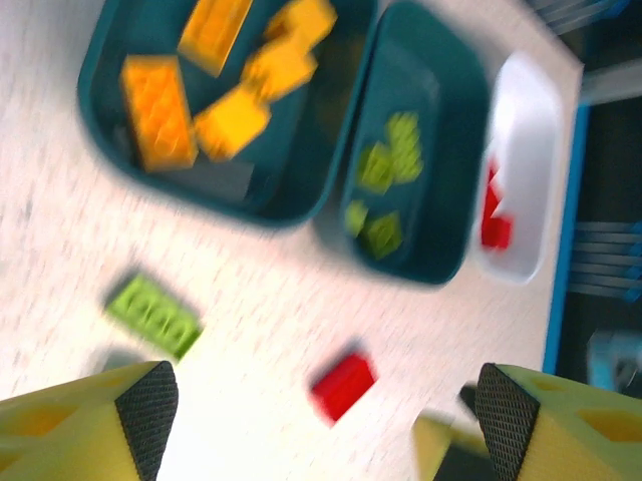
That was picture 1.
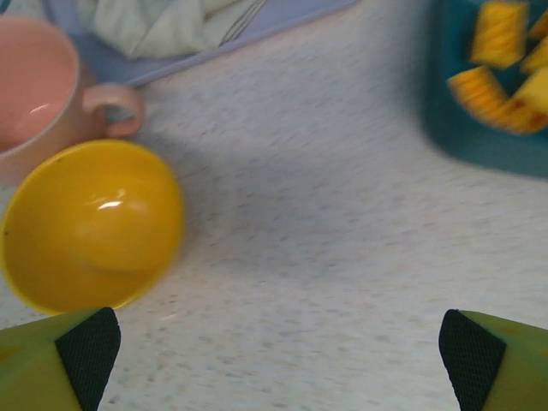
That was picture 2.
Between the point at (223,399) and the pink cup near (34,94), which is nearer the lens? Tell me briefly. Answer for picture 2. The point at (223,399) is nearer.
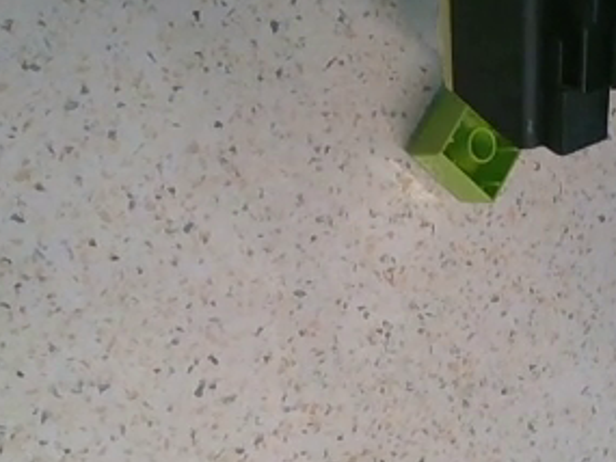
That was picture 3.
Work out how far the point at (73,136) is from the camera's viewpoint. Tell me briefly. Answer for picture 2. About 8.6 inches.
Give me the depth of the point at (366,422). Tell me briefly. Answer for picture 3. About 12.4 inches.
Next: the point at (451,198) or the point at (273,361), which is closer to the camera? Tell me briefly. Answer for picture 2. It looks like the point at (273,361) is nearer.
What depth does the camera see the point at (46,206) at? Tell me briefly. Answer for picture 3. Maybe 10.0 inches.
